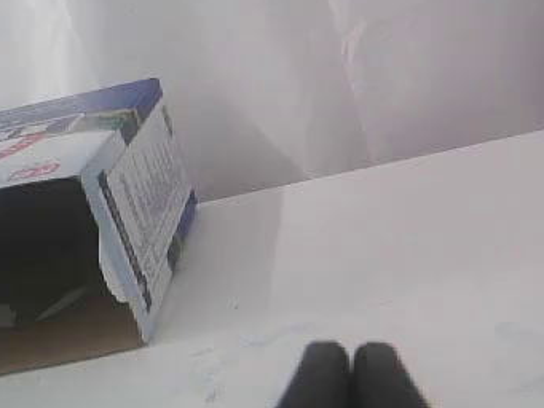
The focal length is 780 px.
In the depth comparison of the spot at pixel x=436, y=295 and the spot at pixel x=366, y=50, the closer one is the spot at pixel x=436, y=295.
In the depth comparison of the spot at pixel x=311, y=136 and the spot at pixel x=13, y=133, the closer one is the spot at pixel x=13, y=133.
In the depth comparison of the spot at pixel x=343, y=286 and the spot at pixel x=19, y=50, the closer one is the spot at pixel x=343, y=286.
From the lens, the spot at pixel x=248, y=184 is about 32.6 in away.
The spot at pixel x=311, y=136 lies at a distance from the spot at pixel x=366, y=50 of about 4.1 in.
